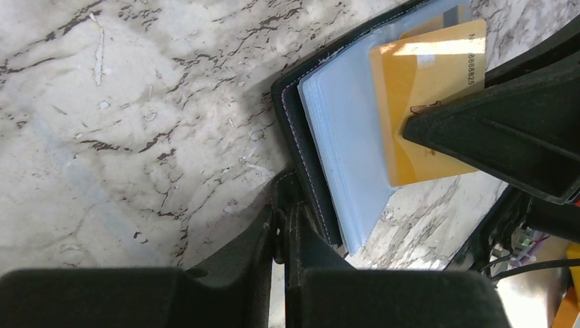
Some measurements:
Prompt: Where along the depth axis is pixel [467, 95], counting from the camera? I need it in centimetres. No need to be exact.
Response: 16 cm

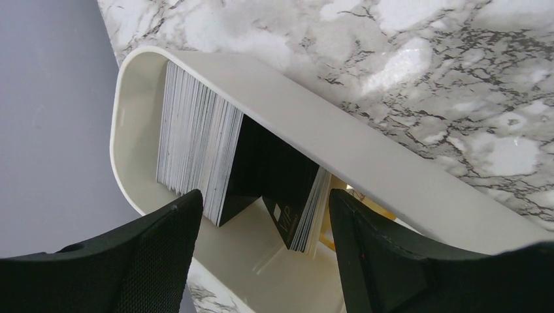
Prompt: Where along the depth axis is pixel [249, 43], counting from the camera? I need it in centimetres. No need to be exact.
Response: 20 cm

